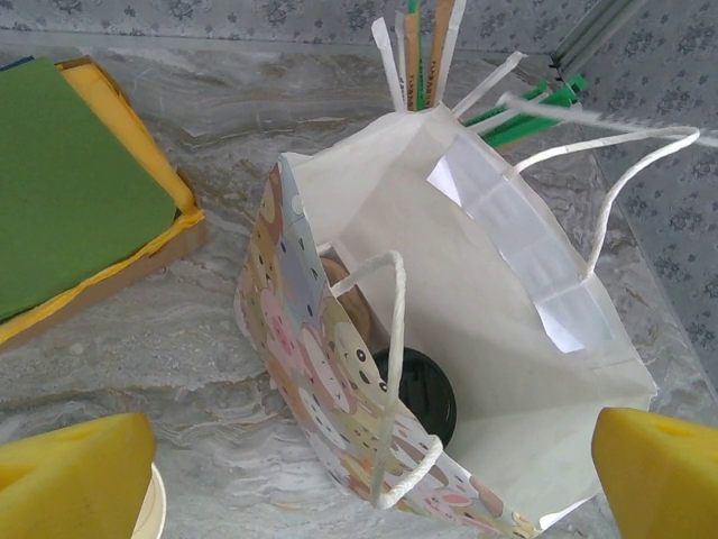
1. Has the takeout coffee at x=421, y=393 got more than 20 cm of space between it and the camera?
yep
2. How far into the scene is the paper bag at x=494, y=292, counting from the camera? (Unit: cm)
31.1 cm
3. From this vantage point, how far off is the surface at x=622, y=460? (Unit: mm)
84 mm
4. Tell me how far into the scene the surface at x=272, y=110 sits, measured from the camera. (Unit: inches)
21.2 in
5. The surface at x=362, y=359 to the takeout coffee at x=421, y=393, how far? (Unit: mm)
164 mm
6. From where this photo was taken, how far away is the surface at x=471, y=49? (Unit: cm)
72.5 cm
